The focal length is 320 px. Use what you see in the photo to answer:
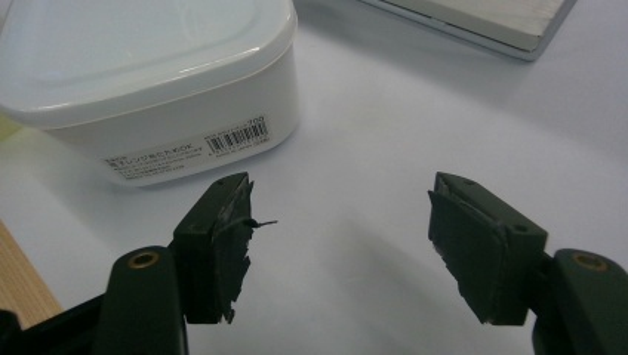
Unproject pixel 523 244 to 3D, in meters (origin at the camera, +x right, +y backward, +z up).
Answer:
(0.043, -0.066, -0.014)

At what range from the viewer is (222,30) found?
0.387 feet

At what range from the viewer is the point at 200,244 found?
0.220ft

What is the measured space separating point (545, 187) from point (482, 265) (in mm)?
102

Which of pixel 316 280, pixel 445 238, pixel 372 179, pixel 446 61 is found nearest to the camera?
pixel 445 238

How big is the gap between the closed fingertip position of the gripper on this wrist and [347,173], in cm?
4.8

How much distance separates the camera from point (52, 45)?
0.400 feet

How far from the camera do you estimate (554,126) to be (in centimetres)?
16.3

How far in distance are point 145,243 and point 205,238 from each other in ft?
0.332

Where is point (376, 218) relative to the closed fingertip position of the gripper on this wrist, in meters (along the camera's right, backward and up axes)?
(0.020, -0.035, -0.012)

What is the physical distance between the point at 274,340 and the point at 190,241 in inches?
3.06

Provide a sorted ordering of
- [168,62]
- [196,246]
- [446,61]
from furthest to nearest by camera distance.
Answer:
[446,61], [168,62], [196,246]

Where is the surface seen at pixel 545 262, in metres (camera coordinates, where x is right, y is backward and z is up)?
(0.049, -0.067, -0.018)

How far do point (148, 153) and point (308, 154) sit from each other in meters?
0.074

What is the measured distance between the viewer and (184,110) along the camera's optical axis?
12.2 cm

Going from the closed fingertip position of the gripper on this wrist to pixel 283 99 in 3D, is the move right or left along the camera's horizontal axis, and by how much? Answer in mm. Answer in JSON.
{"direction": "left", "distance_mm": 22}

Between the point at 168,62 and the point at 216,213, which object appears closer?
the point at 216,213

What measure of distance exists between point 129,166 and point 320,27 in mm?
149

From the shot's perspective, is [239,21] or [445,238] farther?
[239,21]

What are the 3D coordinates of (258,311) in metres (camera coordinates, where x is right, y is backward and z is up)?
(-0.022, -0.131, -0.055)

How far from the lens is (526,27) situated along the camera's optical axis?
0.177 metres

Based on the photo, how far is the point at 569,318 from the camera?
0.055 metres

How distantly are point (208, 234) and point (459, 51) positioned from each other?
190 mm

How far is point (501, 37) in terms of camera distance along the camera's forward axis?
0.182 m

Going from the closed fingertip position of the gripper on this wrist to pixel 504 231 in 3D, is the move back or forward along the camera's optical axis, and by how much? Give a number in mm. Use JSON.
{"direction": "back", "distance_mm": 44}

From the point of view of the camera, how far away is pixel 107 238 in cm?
15.2
